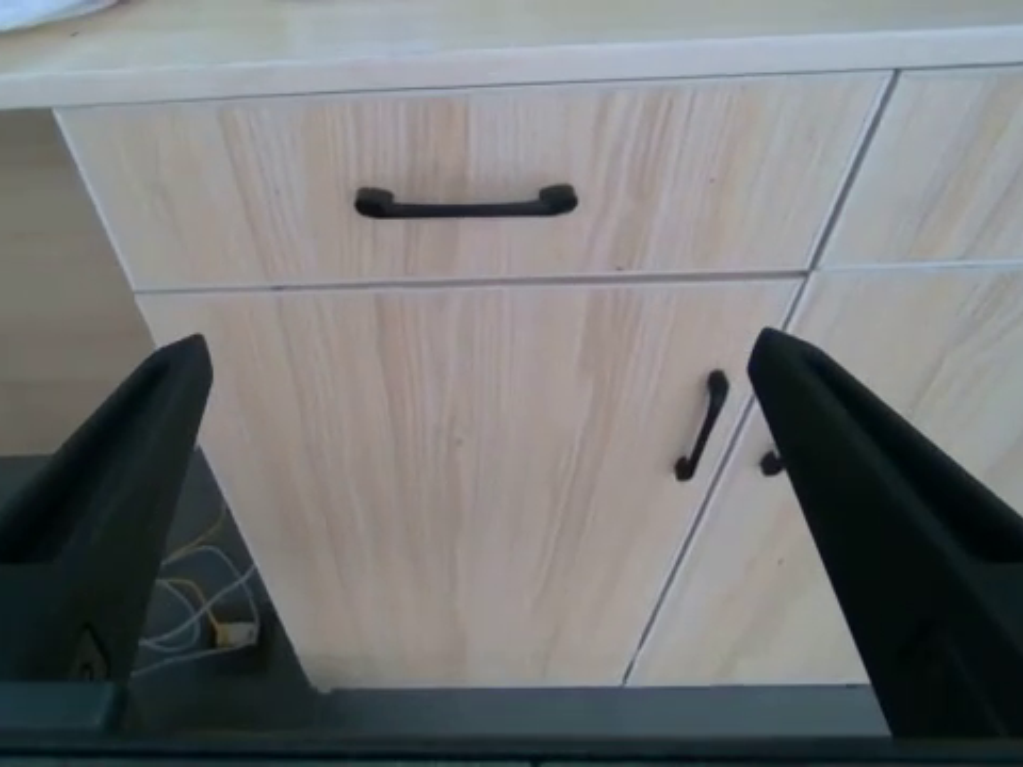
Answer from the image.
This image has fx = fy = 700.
Based on the photo, the length of the drawer at (288, 192) is estimated at 45.9 cm.
